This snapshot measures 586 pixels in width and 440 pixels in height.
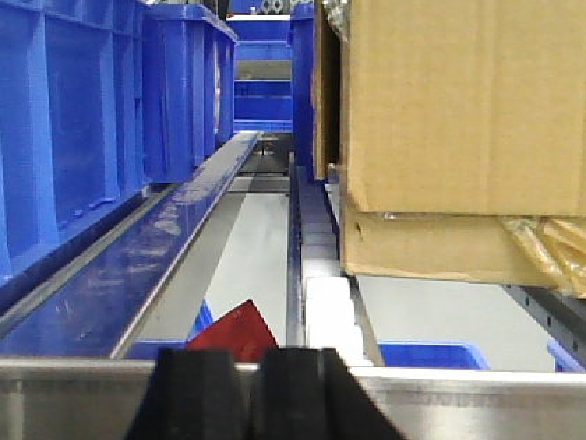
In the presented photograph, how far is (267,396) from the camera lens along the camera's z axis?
0.101m

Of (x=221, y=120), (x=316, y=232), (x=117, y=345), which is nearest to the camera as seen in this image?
(x=117, y=345)

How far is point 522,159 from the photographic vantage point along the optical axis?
0.331 m

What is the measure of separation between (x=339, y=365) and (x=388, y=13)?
248mm

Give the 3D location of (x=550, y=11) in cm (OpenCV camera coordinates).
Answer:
(11.4, -9.3, 32.0)

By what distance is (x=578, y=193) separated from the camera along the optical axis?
0.332 metres

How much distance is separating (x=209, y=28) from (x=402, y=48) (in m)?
0.434

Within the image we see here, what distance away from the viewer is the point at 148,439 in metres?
0.090

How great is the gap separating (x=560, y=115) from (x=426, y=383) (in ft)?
0.649

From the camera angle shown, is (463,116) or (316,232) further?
(316,232)

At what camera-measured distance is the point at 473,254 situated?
34.9 cm

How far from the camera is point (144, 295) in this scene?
268 mm

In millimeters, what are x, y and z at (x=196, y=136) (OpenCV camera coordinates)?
(-98, -84, 697)

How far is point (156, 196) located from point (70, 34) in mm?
264

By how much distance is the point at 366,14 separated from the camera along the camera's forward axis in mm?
328

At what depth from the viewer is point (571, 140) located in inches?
12.91

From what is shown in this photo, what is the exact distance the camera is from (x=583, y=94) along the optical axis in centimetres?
32.4

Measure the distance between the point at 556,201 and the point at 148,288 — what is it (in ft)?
0.627

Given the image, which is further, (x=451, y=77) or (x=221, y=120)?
(x=221, y=120)

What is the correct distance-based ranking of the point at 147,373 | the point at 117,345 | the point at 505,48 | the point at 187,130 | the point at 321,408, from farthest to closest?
the point at 187,130 → the point at 505,48 → the point at 117,345 → the point at 147,373 → the point at 321,408

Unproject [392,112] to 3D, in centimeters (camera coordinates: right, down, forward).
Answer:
(4.7, -5.1, 33.4)

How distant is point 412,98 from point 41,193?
0.198 meters

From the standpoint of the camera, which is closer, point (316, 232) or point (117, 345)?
point (117, 345)
